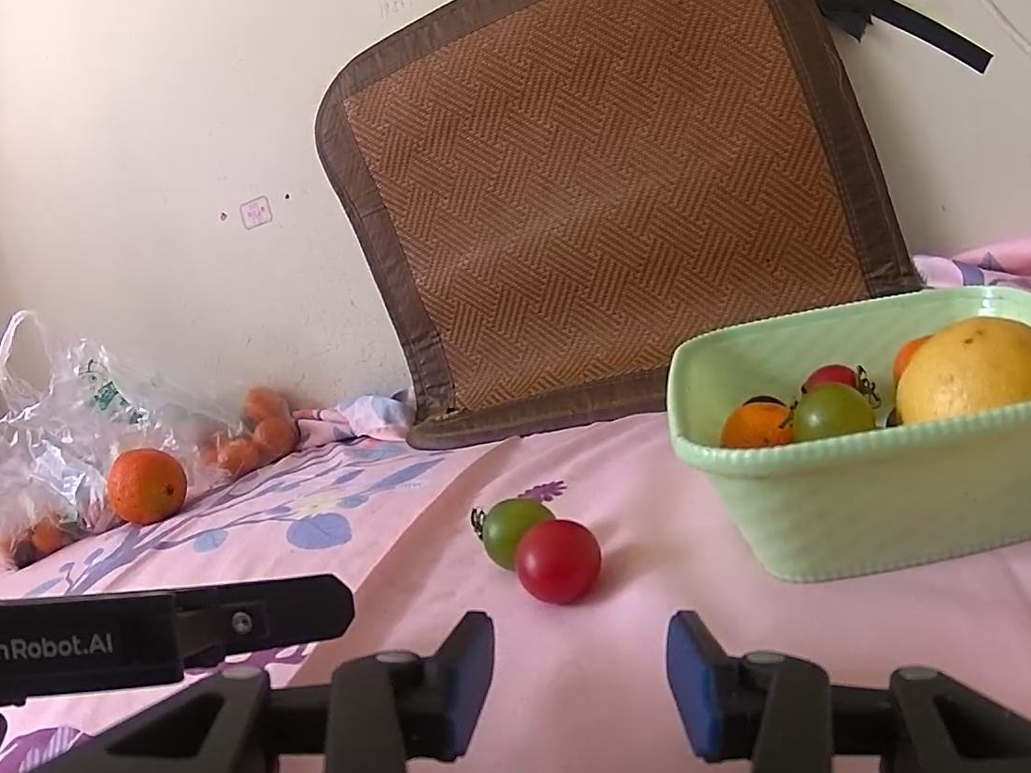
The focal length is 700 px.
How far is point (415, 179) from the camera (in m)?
0.498
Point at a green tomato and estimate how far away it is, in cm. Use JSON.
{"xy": [510, 517], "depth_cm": 26.5}
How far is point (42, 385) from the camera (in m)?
0.528
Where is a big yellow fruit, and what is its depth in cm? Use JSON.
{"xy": [976, 365], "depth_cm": 18.4}
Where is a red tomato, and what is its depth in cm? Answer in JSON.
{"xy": [557, 560], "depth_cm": 23.4}
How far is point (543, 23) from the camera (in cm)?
42.2
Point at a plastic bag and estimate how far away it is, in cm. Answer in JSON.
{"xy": [25, 488], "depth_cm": 51.5}
